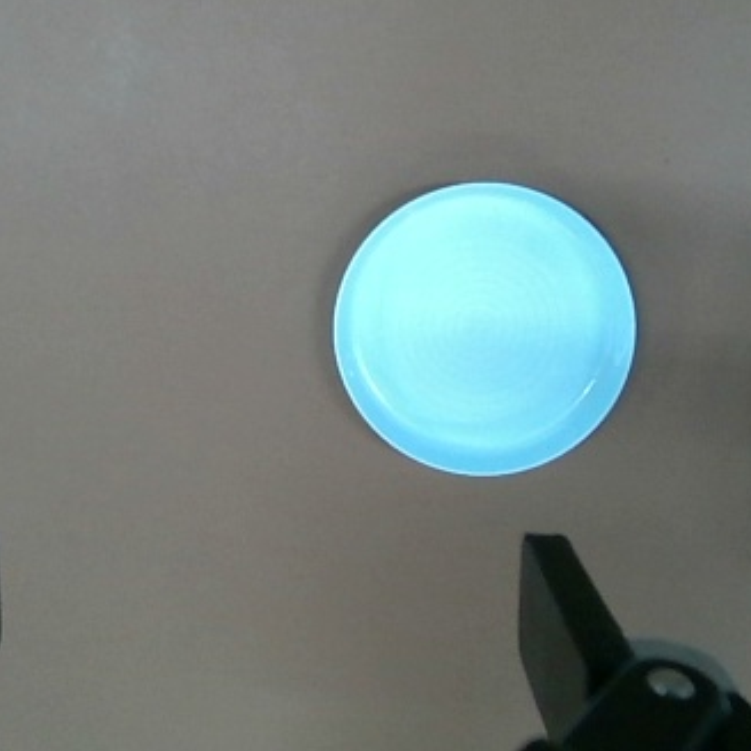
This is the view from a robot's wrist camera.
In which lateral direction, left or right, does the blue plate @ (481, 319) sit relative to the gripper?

right

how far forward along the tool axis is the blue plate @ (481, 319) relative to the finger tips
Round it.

It's 40 centimetres.

